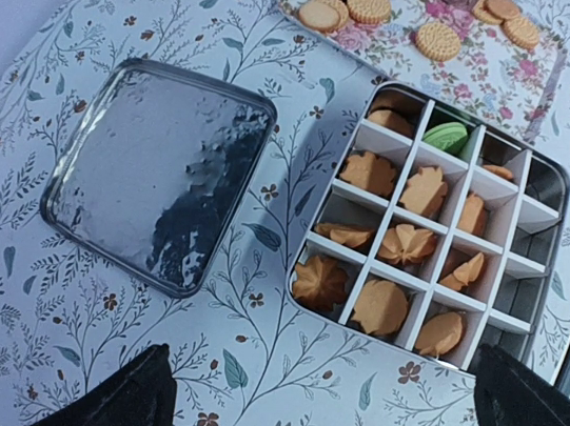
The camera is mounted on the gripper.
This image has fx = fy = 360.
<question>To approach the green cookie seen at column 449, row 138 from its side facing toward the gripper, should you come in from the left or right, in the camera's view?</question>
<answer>left</answer>
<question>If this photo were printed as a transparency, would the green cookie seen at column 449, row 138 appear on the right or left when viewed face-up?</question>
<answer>right</answer>
